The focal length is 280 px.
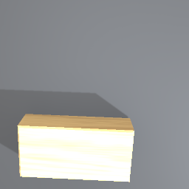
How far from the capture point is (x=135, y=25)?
0.637 ft

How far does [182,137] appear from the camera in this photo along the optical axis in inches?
8.53

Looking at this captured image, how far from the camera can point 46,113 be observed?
8.30 inches

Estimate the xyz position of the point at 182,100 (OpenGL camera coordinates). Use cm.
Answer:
(6.5, -0.5, -20.9)

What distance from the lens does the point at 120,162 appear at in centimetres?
19.3

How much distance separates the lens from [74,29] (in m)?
0.195

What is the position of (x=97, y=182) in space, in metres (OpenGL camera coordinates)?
(0.003, -0.074, -0.227)

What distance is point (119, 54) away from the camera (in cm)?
19.9

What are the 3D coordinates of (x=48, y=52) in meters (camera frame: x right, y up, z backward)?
(-0.033, 0.030, -0.199)

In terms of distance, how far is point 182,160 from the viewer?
0.222 m

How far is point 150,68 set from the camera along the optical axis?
0.663 ft

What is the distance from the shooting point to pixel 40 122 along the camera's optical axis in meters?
0.193
